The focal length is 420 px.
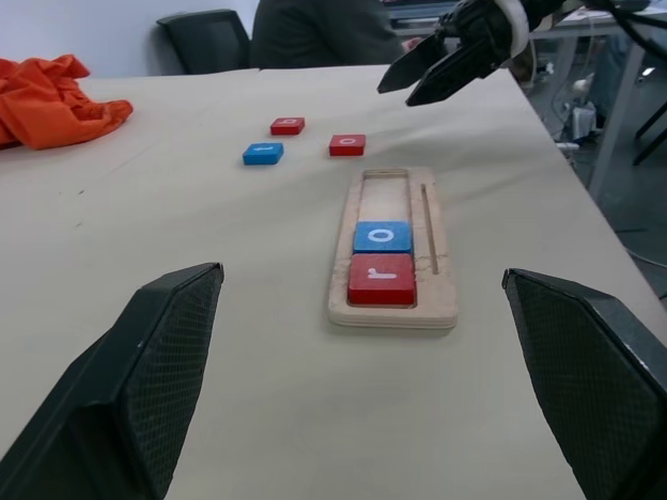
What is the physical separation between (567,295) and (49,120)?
50.8cm

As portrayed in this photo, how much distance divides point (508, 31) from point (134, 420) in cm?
35.2

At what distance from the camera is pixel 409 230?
0.24m

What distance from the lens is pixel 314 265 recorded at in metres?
0.25

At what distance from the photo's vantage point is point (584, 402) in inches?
2.79

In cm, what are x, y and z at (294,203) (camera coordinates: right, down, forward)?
(-2.9, -3.4, 31.3)

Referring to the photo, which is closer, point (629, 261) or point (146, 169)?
point (629, 261)

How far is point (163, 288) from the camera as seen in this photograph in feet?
0.25

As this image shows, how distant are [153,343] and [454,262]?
0.20 m

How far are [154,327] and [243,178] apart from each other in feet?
1.00

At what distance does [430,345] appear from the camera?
0.19m

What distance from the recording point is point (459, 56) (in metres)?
0.33

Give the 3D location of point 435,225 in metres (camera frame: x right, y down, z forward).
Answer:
(0.062, -0.014, 0.257)

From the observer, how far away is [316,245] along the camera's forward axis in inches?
10.41

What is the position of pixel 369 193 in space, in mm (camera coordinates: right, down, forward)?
(25, -39, 299)

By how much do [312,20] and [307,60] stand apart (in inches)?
3.12

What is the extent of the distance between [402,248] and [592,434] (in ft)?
0.52

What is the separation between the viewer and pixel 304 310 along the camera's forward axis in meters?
0.21

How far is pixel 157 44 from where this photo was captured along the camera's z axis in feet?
3.84

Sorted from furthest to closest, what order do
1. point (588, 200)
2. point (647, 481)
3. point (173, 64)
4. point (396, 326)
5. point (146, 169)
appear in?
point (173, 64) > point (146, 169) > point (588, 200) > point (396, 326) > point (647, 481)

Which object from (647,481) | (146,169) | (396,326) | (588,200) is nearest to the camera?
(647,481)

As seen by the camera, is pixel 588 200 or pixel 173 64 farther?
pixel 173 64

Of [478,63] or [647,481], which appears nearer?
[647,481]
